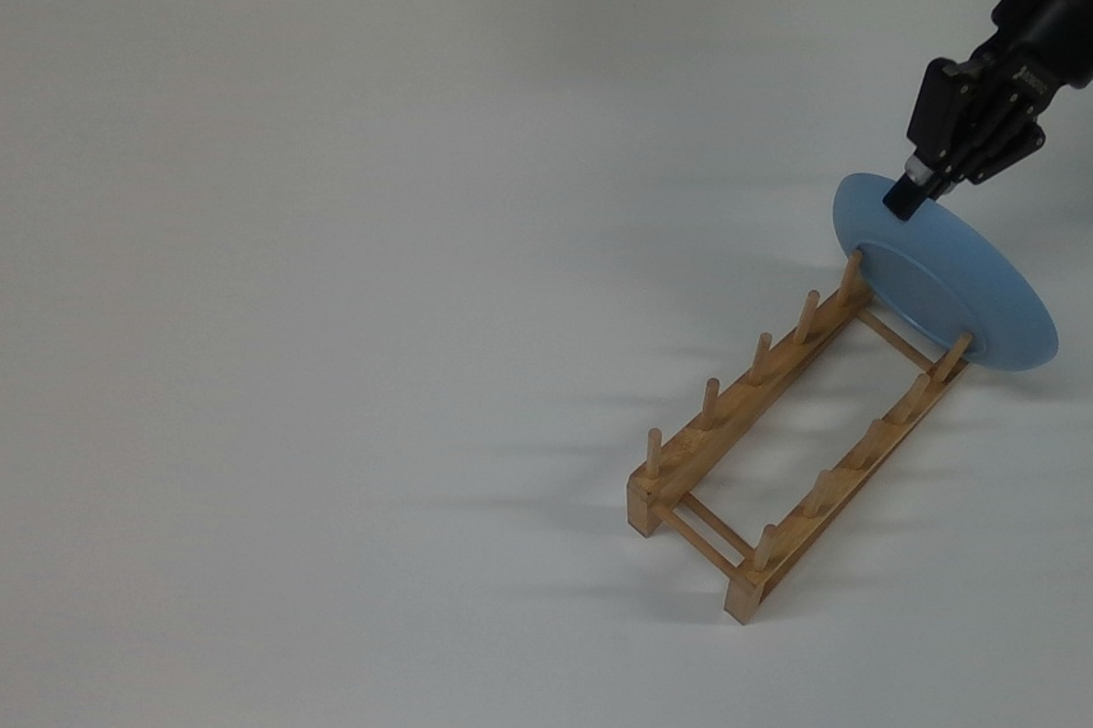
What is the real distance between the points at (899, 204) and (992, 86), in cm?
9.3
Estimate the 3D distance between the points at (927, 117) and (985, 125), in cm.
3.5
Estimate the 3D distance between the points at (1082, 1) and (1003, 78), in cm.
6.0
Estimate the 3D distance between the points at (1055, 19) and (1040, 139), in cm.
10.6
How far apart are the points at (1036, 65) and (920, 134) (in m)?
0.080
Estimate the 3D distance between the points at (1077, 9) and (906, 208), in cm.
15.5
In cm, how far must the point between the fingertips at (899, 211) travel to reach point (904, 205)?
1.4
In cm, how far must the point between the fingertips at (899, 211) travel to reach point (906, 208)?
1.4
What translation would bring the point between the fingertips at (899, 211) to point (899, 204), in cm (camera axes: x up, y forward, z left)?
0.2, -1.8, 0.3
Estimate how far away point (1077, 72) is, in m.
0.681
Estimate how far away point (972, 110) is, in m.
0.703
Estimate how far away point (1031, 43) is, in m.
0.674
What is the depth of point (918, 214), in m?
0.750
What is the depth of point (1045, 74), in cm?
70.9
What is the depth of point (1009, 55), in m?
0.680
